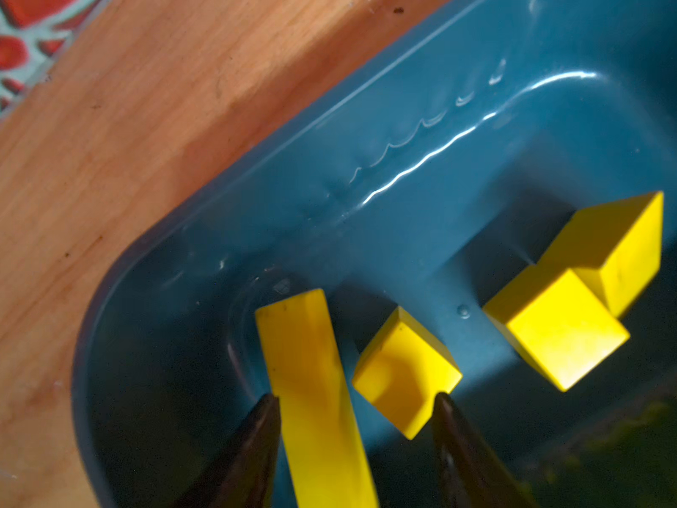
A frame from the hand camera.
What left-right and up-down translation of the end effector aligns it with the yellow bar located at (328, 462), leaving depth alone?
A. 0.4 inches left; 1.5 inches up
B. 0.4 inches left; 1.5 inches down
B. 0.4 inches left; 1.5 inches down

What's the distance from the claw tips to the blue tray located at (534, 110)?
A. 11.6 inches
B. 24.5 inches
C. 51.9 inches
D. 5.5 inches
D. 5.5 inches

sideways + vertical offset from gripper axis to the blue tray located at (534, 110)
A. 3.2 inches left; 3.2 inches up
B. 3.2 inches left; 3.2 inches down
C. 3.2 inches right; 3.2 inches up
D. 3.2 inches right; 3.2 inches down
C. 3.2 inches right; 3.2 inches up

